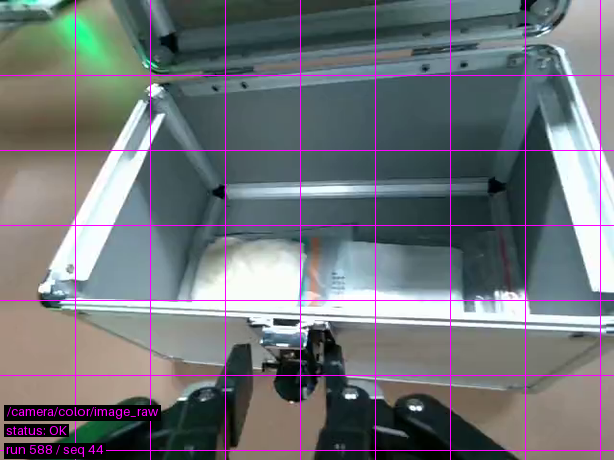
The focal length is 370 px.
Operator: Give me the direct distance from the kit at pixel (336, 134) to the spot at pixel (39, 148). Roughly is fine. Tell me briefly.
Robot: Somewhere around 38 centimeters.
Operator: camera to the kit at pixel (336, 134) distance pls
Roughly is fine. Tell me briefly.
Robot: It's about 27 centimeters away.
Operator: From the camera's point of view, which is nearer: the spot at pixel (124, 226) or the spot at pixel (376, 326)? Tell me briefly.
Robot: The spot at pixel (376, 326).
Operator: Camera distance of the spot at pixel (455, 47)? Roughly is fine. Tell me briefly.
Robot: It's about 21 centimeters away.
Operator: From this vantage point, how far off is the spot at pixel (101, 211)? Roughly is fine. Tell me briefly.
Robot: It's about 20 centimeters away.
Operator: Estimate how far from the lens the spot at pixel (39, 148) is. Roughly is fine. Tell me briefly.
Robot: Roughly 44 centimeters from the viewpoint.
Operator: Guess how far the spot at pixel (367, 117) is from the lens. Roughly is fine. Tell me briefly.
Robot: Looks like 25 centimeters.
